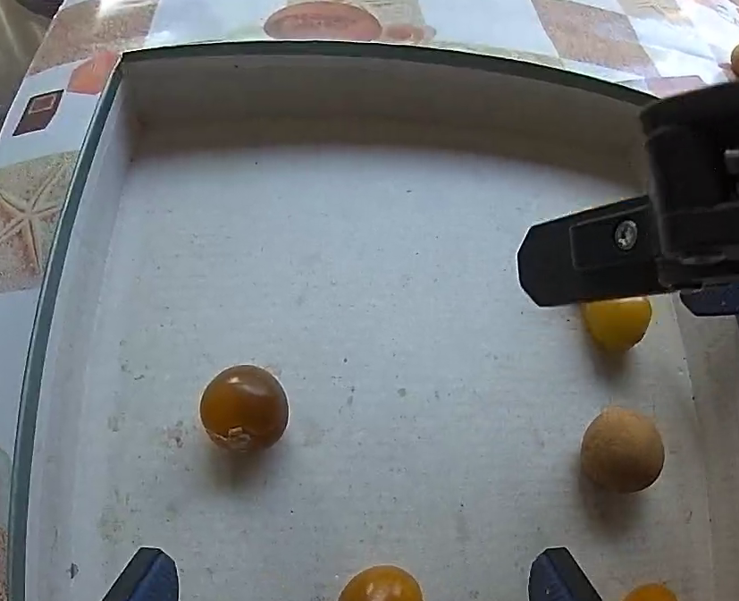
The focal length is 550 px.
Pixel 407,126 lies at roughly 8in from the camera.
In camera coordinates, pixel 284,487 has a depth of 6in.
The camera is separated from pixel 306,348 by 6in.
